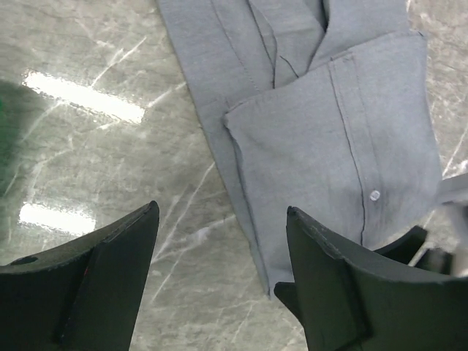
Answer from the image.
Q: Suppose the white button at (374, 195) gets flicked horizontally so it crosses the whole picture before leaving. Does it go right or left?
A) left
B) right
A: A) left
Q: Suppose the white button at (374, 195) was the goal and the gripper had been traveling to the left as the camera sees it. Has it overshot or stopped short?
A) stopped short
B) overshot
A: B) overshot
